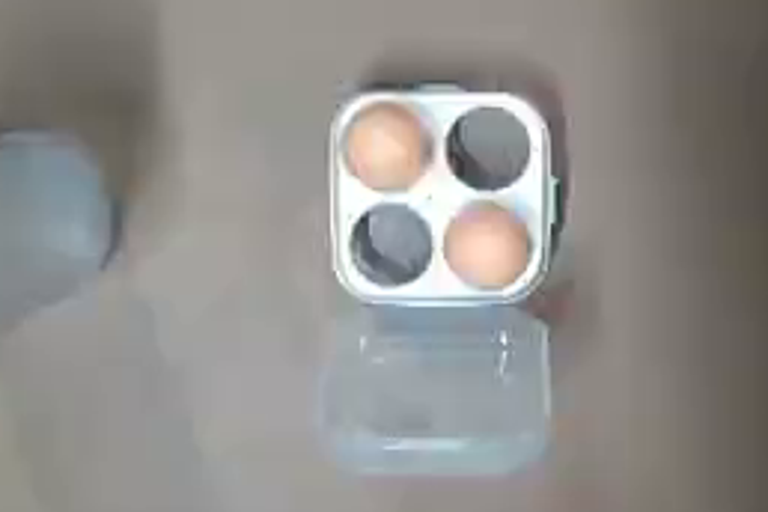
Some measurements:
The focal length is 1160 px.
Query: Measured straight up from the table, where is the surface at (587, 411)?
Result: 0 mm
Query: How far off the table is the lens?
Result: 585 mm
